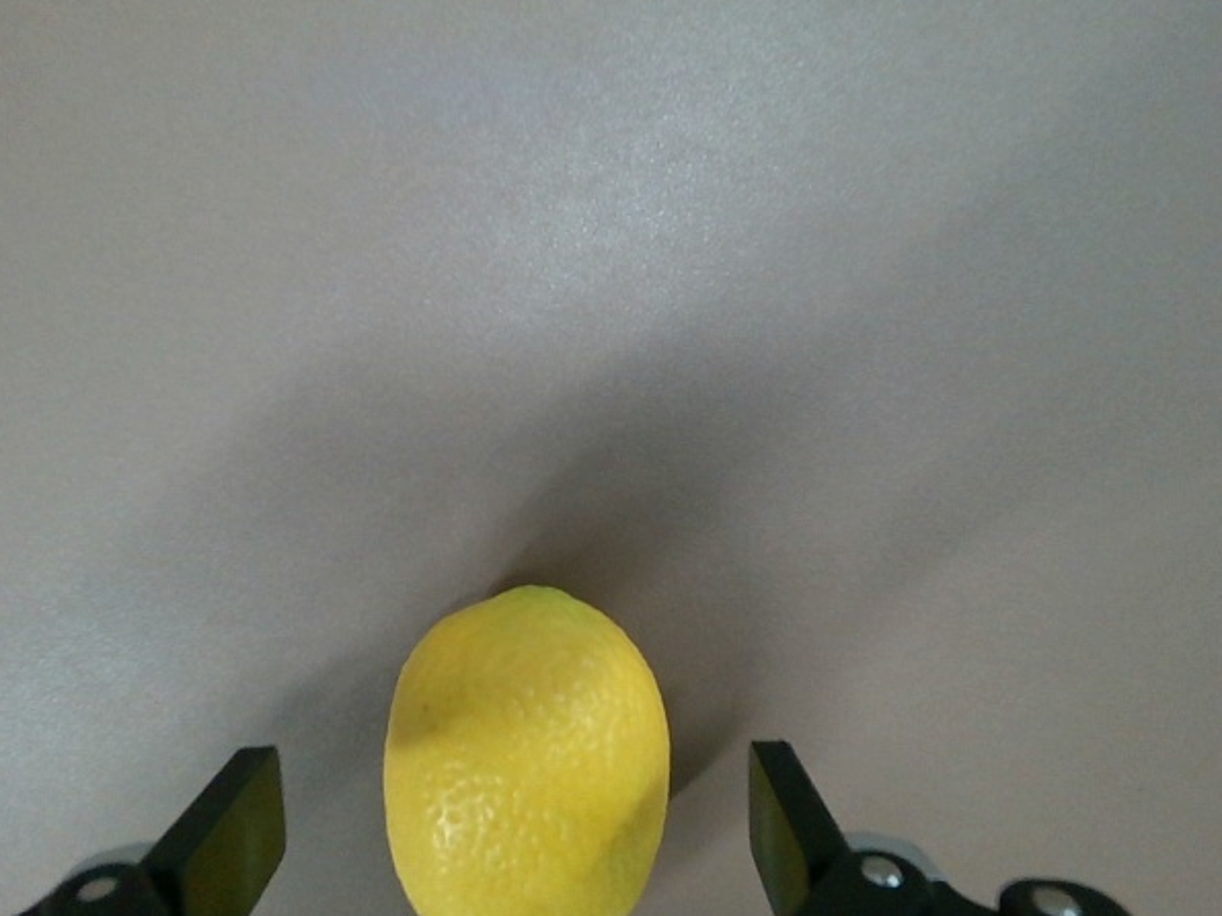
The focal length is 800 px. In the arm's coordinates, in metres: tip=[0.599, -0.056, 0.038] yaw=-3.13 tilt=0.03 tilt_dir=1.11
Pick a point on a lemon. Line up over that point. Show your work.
Lemon: pixel (524, 771)
Spot straight below the gripper: (517, 754)
Offset right in the image ≈ 0.002 m
Offset up in the image ≈ 0.003 m
Image right, in the arm's axes = (cos(yaw), sin(yaw)) = (cos(-3.13), sin(-3.13)) = (-1.000, -0.012)
Image up, in the arm's axes = (-sin(yaw), cos(yaw)) = (0.012, -1.000)
Move = offset right × image right + offset up × image up = 0.002 × (-1.000, -0.012) + 0.003 × (0.012, -1.000) = (-0.002, -0.003) m
New position = tip + move = (0.599, -0.056) + (-0.002, -0.003) = (0.597, -0.059) m
Distance to move = √((-0.002)² + (-0.003)²) = 0.004 m
Lined up to begin with (within 0.02 m)? 0.004 < 0.02, so yes
